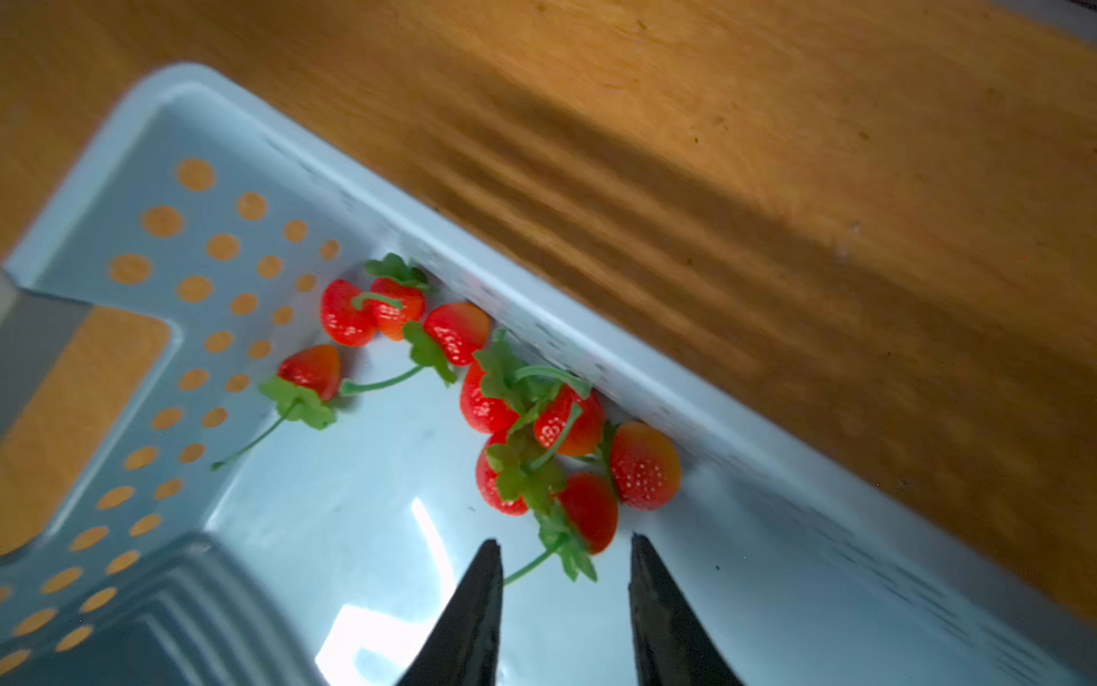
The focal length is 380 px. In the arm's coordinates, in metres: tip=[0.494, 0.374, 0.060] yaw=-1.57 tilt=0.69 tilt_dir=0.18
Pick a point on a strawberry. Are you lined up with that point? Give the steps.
Strawberry: at (645, 465)
Where the gripper would land, going straight down: (560, 541)
Offset right in the picture ~ 0.026 m
Offset up in the picture ~ 0.019 m
Picture right, in the arm's axes = (cos(yaw), sin(yaw)) = (cos(-1.57), sin(-1.57)) = (0.001, -1.000)
Picture up, in the arm's axes = (-sin(yaw), cos(yaw)) = (1.000, 0.001)
Move = offset right * picture right + offset up * picture up = 0.026 * (0.001, -1.000) + 0.019 * (1.000, 0.001) = (0.019, -0.026) m
Goal = tip + move = (0.494, 0.374) + (0.019, -0.026) = (0.513, 0.348) m
Distance to move = sqrt(0.019**2 + (-0.026)**2) = 0.032 m
Lined up (within 0.02 m)? 0.032 >= 0.02, so no
